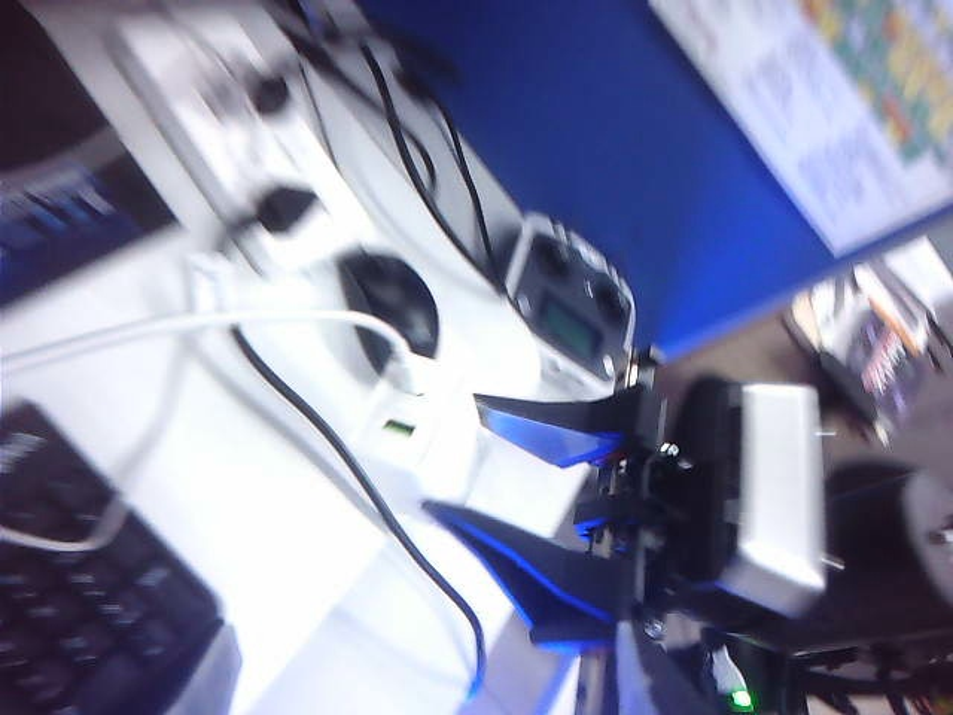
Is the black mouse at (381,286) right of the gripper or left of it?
left
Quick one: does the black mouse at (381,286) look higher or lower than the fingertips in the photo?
higher
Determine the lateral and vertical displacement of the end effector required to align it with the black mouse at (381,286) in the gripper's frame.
left: 7.1 centimetres; down: 10.7 centimetres
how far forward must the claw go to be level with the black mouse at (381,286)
approx. 37.8 centimetres
